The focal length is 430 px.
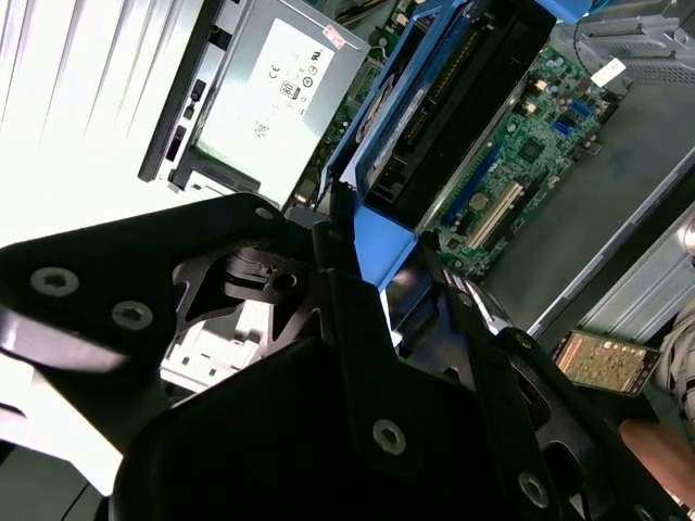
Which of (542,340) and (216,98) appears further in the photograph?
(542,340)

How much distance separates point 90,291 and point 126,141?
0.455m

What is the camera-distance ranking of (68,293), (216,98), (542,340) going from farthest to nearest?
(542,340)
(216,98)
(68,293)

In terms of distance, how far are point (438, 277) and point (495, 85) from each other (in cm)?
6.2

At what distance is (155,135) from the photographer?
0.948ft

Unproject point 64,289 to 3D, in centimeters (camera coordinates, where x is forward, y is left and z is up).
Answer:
(6.6, 4.3, -0.5)

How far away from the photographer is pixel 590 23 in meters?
0.361

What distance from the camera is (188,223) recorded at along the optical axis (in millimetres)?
92

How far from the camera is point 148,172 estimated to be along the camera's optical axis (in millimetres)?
301

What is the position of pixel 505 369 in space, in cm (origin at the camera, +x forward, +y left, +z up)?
(9.4, -3.5, -2.5)

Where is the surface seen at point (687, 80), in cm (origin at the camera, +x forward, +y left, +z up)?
(34.8, -28.0, 14.5)

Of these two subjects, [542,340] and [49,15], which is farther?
[49,15]

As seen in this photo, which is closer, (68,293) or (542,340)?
(68,293)

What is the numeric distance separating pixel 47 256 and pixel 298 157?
253 mm

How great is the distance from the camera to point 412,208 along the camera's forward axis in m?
0.140

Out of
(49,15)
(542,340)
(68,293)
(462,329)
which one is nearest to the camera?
(68,293)

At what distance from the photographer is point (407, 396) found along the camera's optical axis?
0.244 feet

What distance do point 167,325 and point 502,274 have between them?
46.2 centimetres

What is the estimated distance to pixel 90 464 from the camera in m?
0.064

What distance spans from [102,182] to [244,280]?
0.455 metres

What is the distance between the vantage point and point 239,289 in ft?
0.344

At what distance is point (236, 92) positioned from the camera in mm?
289

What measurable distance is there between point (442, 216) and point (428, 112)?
35.2 centimetres
